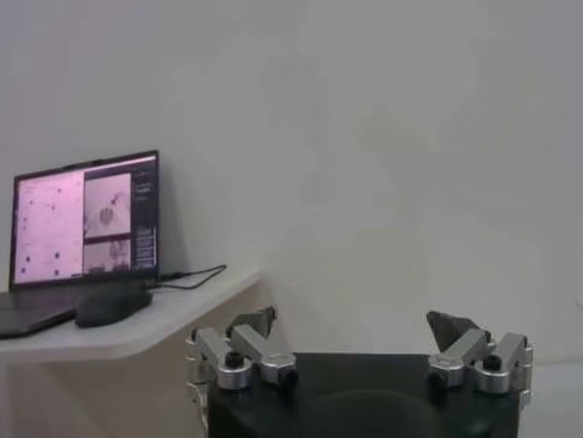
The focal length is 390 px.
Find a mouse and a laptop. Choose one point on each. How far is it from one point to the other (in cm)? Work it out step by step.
Mouse: at (110, 306), depth ≈ 49.4 cm
Laptop: at (86, 204), depth ≈ 78.3 cm
Offset across the image ≈ 26.0 cm
Depth offset = 78.3 - 49.4 = 28.9 cm
Total distance = √(offset across the image² + depth offset²) = √(26.0² + 28.9²) = 38.9 cm
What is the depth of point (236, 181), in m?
0.743
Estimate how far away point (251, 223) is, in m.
0.740
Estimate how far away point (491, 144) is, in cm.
63.1
